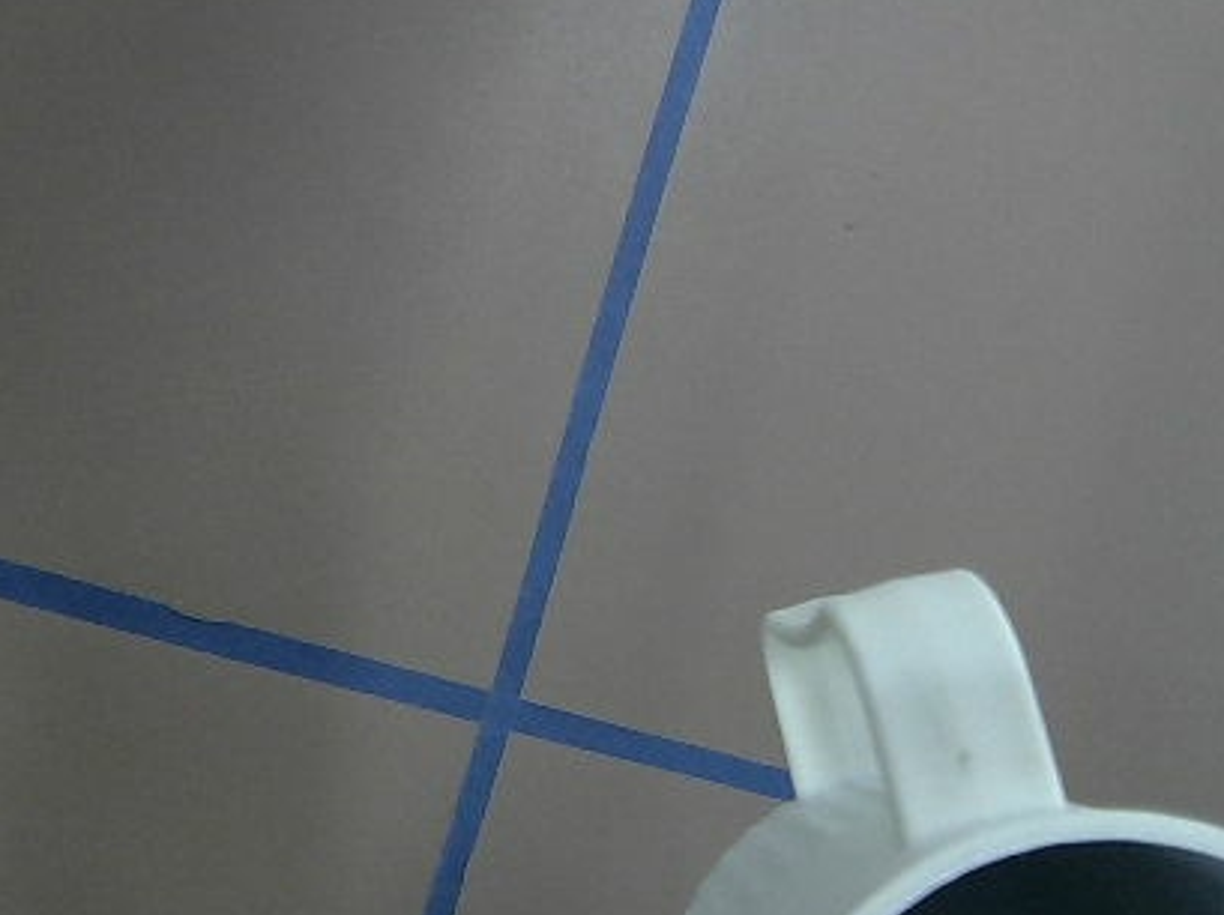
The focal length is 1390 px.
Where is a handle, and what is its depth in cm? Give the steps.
Position in the image: (902, 689)
Edges: (876, 587), (940, 833)
Size in the image = √((940 − 876)² + (833 − 587)²) = 254 px
Real size ≈ 3.1 cm
Distance from the camera = focal length × real size ÷ size in the image = 1390 × 3.1 ÷ 254 = 17.0 cm
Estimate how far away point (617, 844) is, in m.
0.436
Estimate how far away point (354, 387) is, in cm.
40.4
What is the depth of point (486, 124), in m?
0.421
